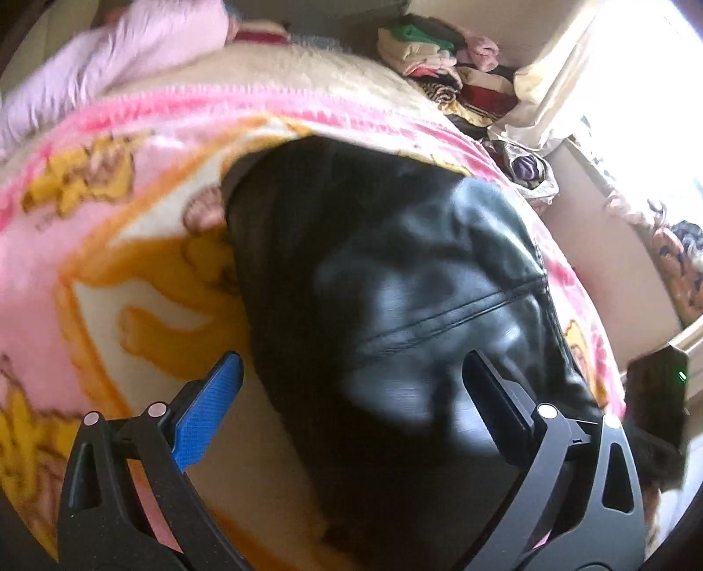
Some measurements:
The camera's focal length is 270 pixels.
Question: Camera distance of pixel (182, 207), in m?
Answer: 0.220 m.

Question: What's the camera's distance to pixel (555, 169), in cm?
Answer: 130.0 cm or so.

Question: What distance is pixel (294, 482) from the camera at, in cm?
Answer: Roughly 12.9 cm from the viewpoint.

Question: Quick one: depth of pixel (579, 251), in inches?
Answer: Roughly 47.0 in.

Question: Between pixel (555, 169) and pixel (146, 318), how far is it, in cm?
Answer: roughly 203.2 cm

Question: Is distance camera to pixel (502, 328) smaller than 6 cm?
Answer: No

